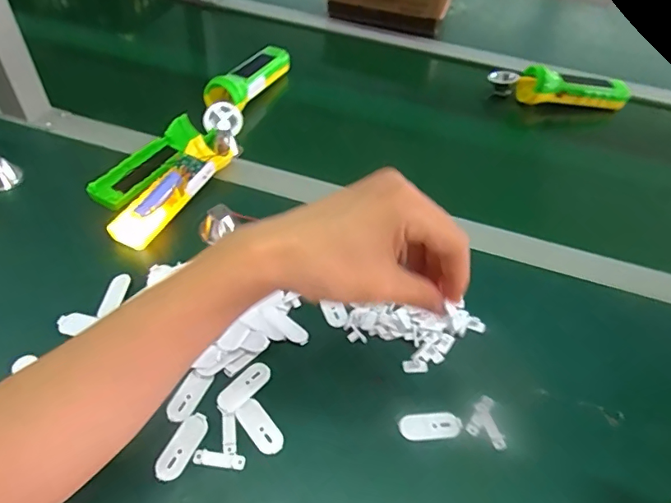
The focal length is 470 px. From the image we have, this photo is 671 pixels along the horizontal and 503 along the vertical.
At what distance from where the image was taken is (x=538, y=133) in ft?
2.579

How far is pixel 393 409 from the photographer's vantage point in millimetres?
385

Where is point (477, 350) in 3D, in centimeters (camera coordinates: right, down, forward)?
(12.9, 9.0, 43.2)

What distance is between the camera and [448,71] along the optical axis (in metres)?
0.963

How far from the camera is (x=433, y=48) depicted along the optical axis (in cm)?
93.7

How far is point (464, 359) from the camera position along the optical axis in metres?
0.425

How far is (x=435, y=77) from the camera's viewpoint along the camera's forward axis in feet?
3.191

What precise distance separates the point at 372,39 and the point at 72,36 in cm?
56.9

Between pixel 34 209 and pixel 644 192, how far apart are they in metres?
0.880

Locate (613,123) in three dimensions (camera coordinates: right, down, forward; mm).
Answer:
(453, -209, 774)

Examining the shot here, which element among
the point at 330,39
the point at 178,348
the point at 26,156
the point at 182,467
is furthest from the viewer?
the point at 330,39

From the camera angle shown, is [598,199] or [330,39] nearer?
[598,199]

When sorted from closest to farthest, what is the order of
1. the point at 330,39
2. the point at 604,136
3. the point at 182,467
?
the point at 182,467 → the point at 604,136 → the point at 330,39

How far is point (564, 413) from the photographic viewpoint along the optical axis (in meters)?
0.398

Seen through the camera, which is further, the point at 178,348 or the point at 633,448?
the point at 633,448

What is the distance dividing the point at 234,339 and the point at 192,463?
0.102 metres

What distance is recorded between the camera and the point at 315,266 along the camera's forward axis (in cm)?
25.4

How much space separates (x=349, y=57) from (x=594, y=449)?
86.2 centimetres

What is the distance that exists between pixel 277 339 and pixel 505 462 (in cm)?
20.7

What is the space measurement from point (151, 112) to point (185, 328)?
0.897 m

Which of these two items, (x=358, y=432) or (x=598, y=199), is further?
(x=598, y=199)

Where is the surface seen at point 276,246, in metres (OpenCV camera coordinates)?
(-0.031, -0.003, 0.252)

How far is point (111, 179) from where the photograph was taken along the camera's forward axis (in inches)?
20.59
